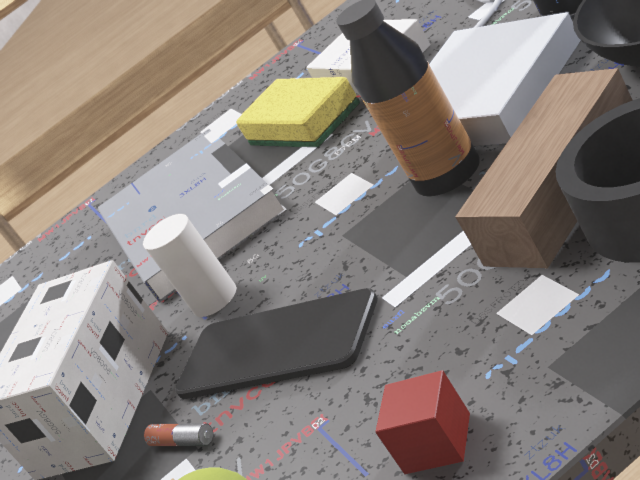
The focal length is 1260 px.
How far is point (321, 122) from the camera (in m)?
1.056
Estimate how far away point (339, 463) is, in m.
0.729
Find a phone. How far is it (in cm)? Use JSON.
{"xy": [278, 344], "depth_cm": 84.2}
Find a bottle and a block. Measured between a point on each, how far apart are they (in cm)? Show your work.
Bottle: at (407, 102), depth ≈ 86.1 cm
Block: at (524, 174), depth ≈ 78.4 cm
Gap across the image ≈ 8.6 cm
Depth gap = 86.1 - 78.4 = 7.7 cm
Total distance = √(gap across the image² + depth gap²) = √(8.6² + 7.7²) = 11.5 cm
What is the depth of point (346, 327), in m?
0.817
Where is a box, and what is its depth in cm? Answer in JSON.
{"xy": [502, 72], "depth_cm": 93.7}
